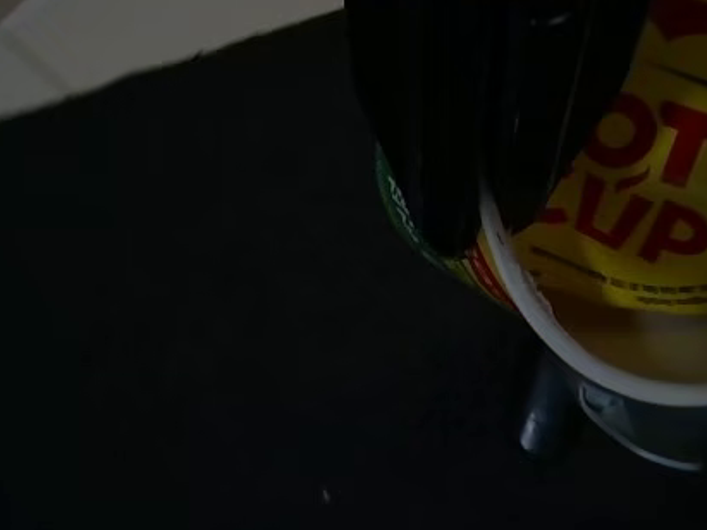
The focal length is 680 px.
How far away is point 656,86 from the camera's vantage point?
0.116 meters

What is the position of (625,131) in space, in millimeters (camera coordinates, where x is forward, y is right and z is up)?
(119, 49, 24)

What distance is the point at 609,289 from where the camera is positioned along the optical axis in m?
0.124

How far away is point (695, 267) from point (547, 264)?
0.026 metres

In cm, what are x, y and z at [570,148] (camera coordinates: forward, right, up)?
(8.1, 2.6, 1.4)

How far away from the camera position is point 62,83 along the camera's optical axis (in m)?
0.750

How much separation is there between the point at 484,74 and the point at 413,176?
1.5cm

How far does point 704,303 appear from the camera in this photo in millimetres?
117

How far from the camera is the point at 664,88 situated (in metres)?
0.115

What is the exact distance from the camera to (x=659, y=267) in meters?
0.120

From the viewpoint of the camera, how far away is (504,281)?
10.0 cm

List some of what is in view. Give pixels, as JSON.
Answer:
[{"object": "black floor mat", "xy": [117, 413]}]

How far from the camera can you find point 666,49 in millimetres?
113
